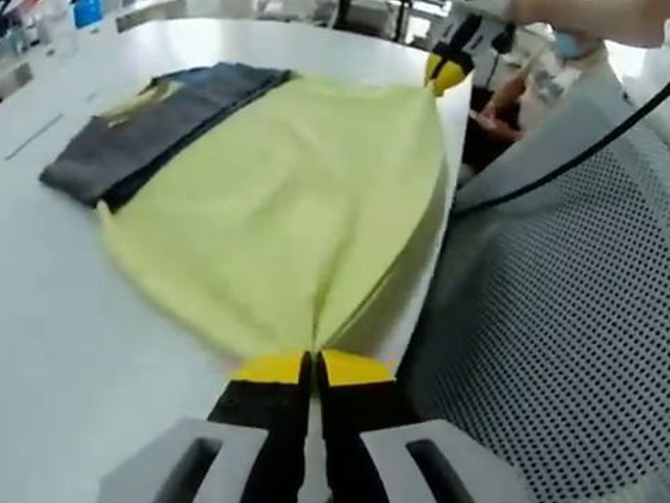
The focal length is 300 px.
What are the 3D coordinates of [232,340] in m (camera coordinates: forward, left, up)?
(0.144, 0.052, -0.047)

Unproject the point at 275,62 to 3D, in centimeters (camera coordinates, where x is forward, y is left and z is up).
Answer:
(41.3, 9.4, 30.8)

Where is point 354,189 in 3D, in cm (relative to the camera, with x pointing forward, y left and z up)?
(21.5, -1.4, 4.5)

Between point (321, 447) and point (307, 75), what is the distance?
0.40 m

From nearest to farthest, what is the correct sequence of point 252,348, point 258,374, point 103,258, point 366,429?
point 366,429
point 258,374
point 252,348
point 103,258

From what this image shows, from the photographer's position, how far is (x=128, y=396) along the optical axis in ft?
0.42

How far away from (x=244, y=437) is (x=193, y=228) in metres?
0.16

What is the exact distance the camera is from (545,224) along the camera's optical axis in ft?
0.48

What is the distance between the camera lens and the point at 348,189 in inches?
8.46

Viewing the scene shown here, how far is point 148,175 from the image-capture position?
211 millimetres

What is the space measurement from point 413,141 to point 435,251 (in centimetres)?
9.9

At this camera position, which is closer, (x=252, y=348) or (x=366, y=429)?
(x=366, y=429)

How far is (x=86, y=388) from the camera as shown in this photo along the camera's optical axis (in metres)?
0.12

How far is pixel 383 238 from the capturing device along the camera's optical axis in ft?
0.59

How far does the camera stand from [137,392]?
13.1 centimetres

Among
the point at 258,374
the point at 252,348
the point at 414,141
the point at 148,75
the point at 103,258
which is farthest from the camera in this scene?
the point at 148,75

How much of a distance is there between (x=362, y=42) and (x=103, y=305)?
66.5 centimetres

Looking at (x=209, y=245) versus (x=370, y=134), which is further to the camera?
(x=370, y=134)

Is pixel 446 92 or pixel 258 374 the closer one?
pixel 258 374

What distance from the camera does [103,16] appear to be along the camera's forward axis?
1.24 meters

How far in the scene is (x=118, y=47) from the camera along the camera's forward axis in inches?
20.59

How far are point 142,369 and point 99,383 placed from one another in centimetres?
3.6

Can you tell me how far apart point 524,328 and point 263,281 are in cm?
14.3
